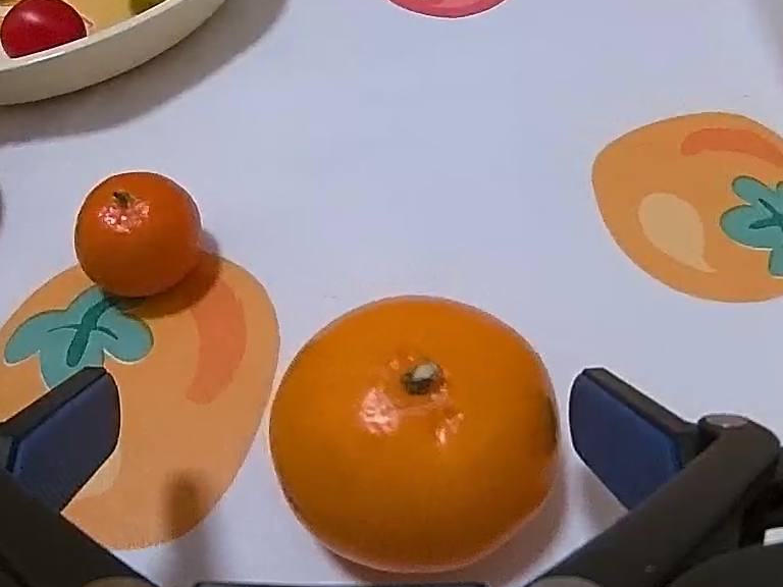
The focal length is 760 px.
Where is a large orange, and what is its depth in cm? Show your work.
Position in the image: (416, 432)
Endpoints: (268, 435), (558, 435)
Span in pixels = 558 - 268 = 290 px
Actual span ~ 5.5 cm
Depth = focal length * actual span / span in pixels = 760 * 5.5 / 290 = 14.4 cm
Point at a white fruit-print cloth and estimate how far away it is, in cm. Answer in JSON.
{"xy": [429, 142], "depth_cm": 25.6}
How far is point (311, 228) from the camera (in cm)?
23.3
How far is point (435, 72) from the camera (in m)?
0.282
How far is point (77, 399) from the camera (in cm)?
11.3
